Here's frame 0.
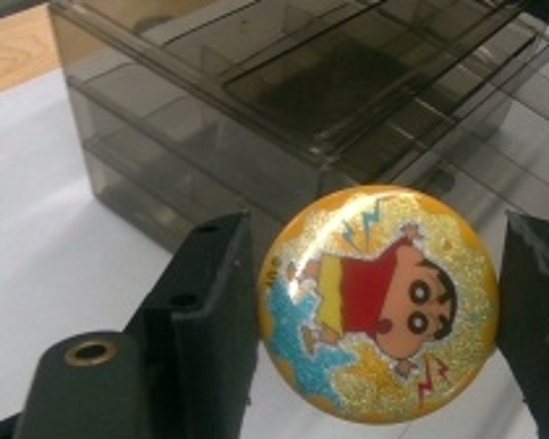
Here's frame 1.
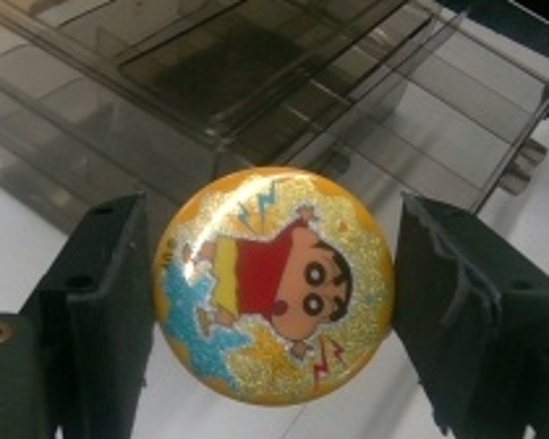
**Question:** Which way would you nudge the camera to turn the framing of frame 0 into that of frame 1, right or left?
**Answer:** right

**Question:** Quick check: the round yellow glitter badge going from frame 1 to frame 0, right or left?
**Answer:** right

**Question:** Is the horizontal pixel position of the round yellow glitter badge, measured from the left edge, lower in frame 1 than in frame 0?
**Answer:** yes

